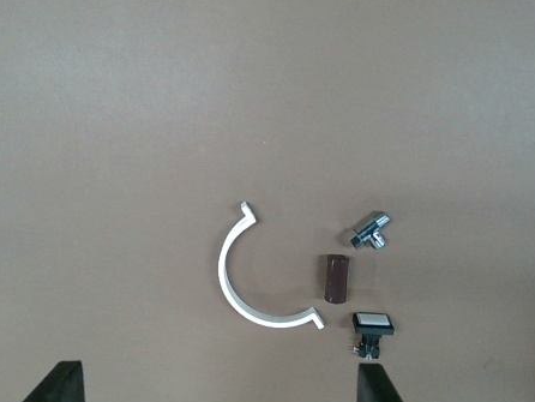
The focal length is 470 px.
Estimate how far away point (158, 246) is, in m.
0.643
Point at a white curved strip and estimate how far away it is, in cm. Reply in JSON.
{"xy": [308, 316], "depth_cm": 62.8}
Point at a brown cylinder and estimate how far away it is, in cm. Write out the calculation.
Pixel: (337, 263)
Edge pixels: (335, 303), (338, 255)
Apparent span = sqrt((338 - 335)^2 + (303 - 255)^2) = 48 px
Actual span ≈ 6.5 cm
Depth = focal length * actual span / apparent span = 470 * 6.5 / 48 = 63.6 cm
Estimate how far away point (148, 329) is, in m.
0.666
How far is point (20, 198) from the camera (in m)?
0.638
